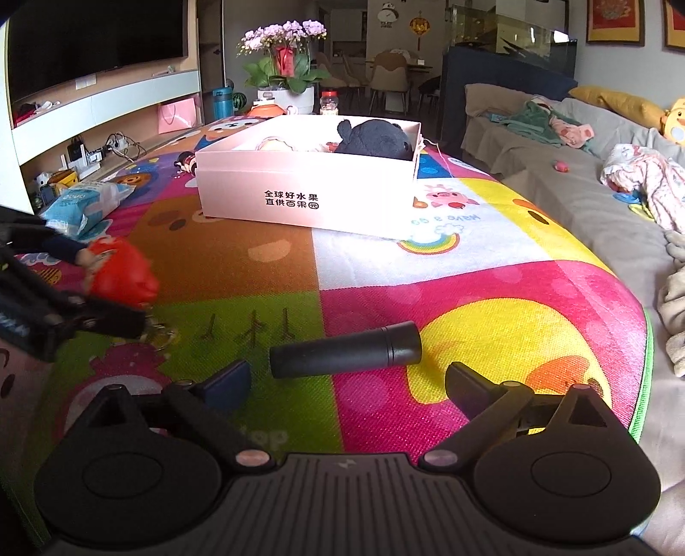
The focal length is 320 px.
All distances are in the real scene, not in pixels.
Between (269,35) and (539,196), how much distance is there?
45.52 inches

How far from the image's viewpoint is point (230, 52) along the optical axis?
2.299m

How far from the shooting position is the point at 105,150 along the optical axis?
5.046 feet

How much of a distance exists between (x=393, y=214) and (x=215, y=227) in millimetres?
160

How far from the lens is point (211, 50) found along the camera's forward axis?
200.7 centimetres

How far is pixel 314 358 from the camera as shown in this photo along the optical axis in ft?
0.488

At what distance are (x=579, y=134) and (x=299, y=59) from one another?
1347 mm

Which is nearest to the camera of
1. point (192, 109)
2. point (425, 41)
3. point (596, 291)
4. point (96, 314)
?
point (96, 314)

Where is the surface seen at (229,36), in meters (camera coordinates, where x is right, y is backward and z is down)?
(-1.127, -2.157, -2.391)

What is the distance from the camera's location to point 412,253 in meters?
0.240

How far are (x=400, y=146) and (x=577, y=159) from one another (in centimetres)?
116.4

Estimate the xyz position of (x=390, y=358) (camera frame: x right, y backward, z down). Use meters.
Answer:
(0.020, -0.150, 0.033)

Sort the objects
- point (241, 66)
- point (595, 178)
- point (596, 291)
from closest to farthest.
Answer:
point (596, 291), point (595, 178), point (241, 66)

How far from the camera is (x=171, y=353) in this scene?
160 millimetres

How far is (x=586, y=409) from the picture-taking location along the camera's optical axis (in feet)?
0.219

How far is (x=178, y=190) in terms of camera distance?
1.153 ft

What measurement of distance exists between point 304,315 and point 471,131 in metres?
1.806

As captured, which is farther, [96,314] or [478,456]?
[96,314]

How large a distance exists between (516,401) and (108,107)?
221.5 cm

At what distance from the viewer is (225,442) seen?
6.0 cm

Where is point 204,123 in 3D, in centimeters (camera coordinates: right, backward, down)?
(-118.2, -217.9, -136.0)

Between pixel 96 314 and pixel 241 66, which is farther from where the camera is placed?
pixel 241 66

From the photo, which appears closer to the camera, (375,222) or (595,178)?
(375,222)
